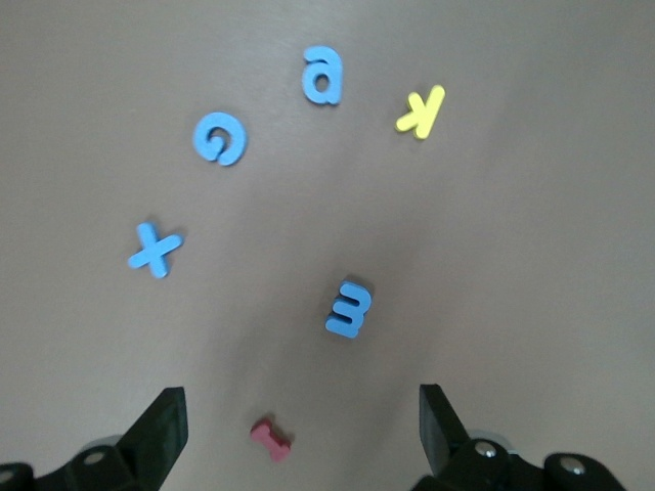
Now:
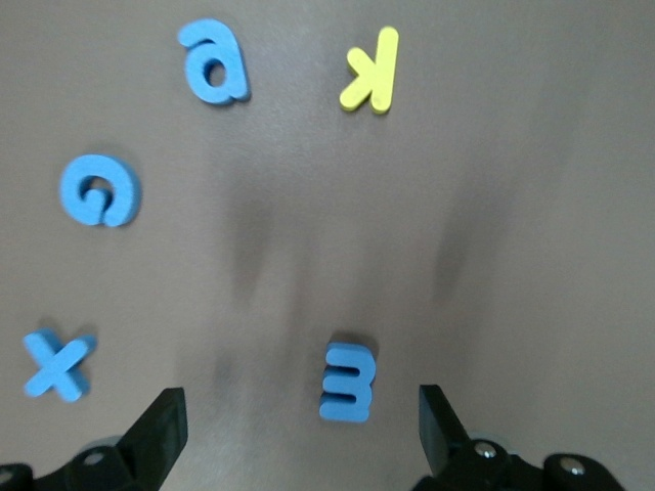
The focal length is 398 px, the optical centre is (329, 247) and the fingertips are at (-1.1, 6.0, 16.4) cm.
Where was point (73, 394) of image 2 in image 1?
[161, 272]
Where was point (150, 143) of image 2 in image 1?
[263, 116]
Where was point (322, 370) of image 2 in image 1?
[334, 297]
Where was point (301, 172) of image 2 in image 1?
[356, 162]
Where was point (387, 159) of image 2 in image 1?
[414, 169]
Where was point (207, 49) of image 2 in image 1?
[321, 66]
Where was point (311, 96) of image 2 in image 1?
[378, 115]
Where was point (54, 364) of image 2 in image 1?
[154, 248]
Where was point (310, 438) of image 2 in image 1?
[314, 342]
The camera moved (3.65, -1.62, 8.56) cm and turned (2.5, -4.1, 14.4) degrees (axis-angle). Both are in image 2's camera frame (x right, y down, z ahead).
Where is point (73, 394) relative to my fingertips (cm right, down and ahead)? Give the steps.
Same point in image 1: (161, 272)
Lens distortion: small
With the camera's turn undone = (161, 272) rotated by (-2.5, 4.1, -14.4) degrees = (206, 325)
Disparity in x = 206 - 73 = 133 px
Pixels from centre = 206 - 329 = -123 px
Depth = (focal length * move right - pixels from centre * move ahead) / disparity = (398 * 3.65 - (-123) * 8.56) / 133 = (1452.7 - (-1052.88)) / 133 = 2505.58 / 133 = 18.8 cm
Right of the camera: about -12.3 cm
Down from the camera: about 7.1 cm
Offset = (right, down, depth) - fingertips = (-12.3, 7.1, 18.8) - (-1.1, 6.0, 16.4) = (-11.2, 1.1, 2.4) cm
Would the fingertips close on that exact spot? no
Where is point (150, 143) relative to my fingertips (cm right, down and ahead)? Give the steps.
Same point in image 1: (263, 116)
Lens distortion: small
With the camera's turn undone = (263, 116) rotated by (-2.5, 4.1, -14.4) degrees = (265, 153)
Disparity in x = 265 - 150 = 115 px
Pixels from centre = 265 - 329 = -64 px
Depth = (focal length * move right - pixels from centre * move ahead) / disparity = (398 * 3.65 - (-64) * 8.56) / 115 = (1452.7 - (-547.84)) / 115 = 2000.54 / 115 = 17.4 cm
Right of the camera = (x - centre x) * depth / focal length = (150 - 329) * 17.4 / 398 = -7.8 cm
Down from the camera = (y - centre y) * depth / focal length = (143 - 247) * 17.4 / 398 = -4.5 cm
Offset = (right, down, depth) - fingertips = (-7.8, -4.5, 17.4) - (-1.1, 6.0, 16.4) = (-6.7, -10.5, 1.0) cm
Would the fingertips close on that exact spot? no
